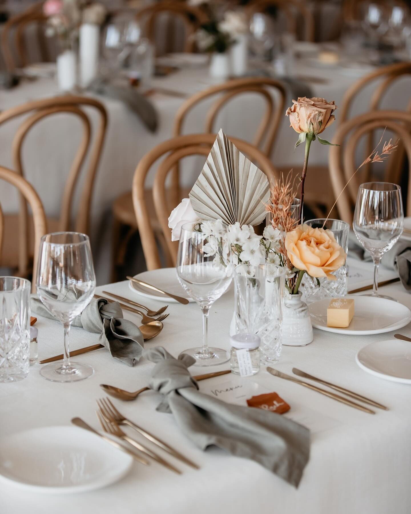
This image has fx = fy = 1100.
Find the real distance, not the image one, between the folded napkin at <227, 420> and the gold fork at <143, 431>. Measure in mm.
112 millimeters

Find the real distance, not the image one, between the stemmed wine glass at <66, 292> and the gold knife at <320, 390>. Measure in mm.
389 millimeters

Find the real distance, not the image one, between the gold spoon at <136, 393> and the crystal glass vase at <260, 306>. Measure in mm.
247 millimeters

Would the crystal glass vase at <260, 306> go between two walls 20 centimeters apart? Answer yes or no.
yes

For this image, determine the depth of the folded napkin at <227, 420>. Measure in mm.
1446 millimeters

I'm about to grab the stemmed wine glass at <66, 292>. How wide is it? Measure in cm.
8.1 centimeters

